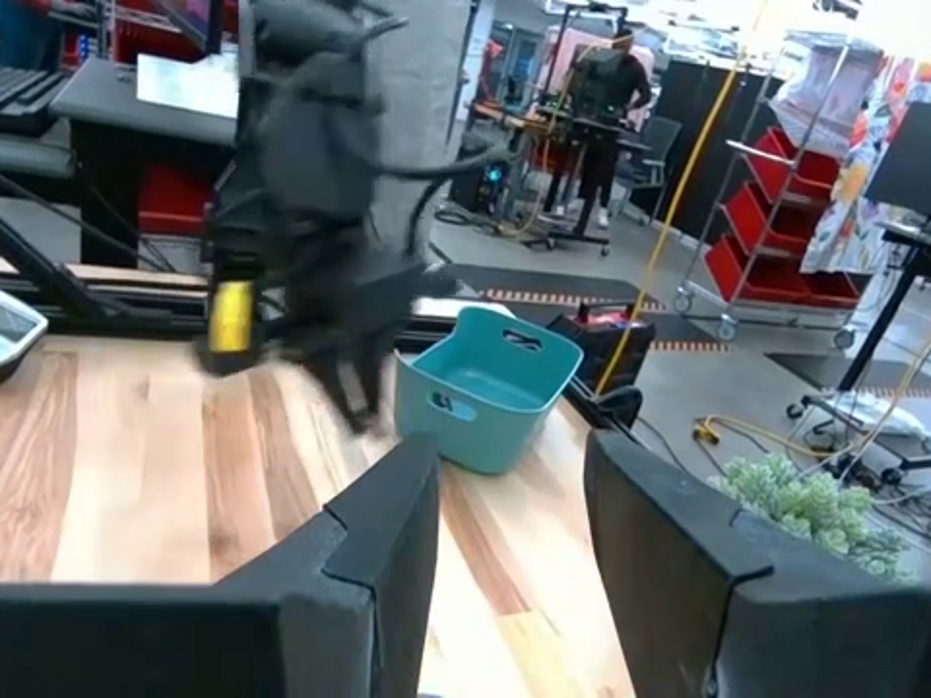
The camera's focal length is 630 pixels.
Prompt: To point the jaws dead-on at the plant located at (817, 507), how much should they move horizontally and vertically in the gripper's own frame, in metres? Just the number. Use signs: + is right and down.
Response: (0.213, 0.166)

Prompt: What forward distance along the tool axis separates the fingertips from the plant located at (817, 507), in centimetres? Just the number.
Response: 22.7

